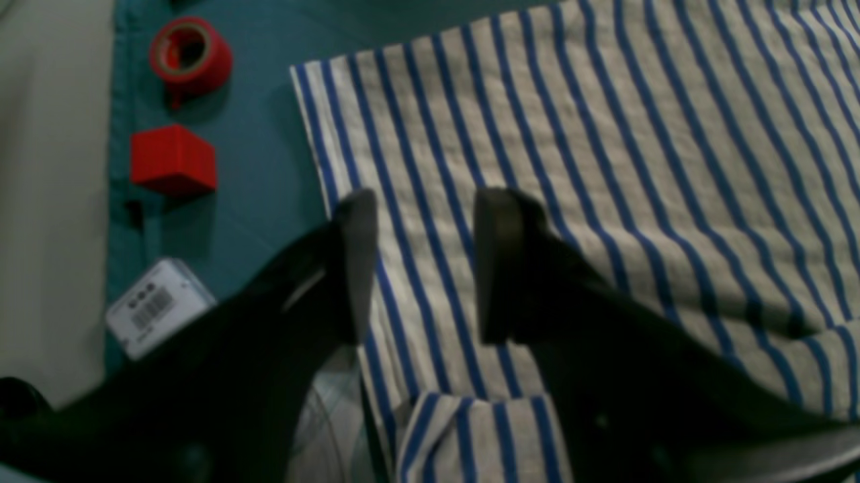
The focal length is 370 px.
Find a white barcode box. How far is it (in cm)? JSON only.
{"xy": [156, 309], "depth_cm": 20.1}
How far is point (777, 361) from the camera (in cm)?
17.2
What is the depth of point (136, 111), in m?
0.252
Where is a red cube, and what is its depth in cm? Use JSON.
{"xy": [173, 159], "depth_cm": 20.5}
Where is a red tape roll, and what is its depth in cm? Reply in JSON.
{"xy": [189, 55], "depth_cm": 25.3}
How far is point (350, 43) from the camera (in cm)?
24.0
